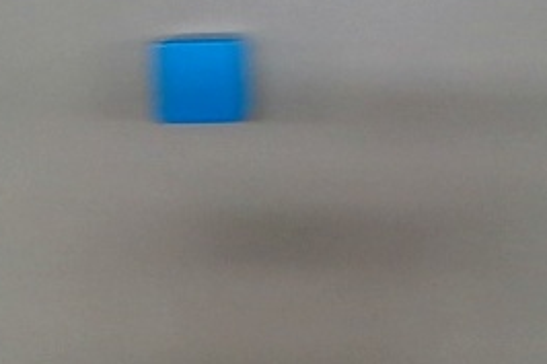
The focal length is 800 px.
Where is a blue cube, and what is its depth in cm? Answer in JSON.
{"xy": [198, 70], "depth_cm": 46.9}
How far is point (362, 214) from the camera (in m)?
0.53
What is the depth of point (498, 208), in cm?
52.5
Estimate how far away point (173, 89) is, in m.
0.47
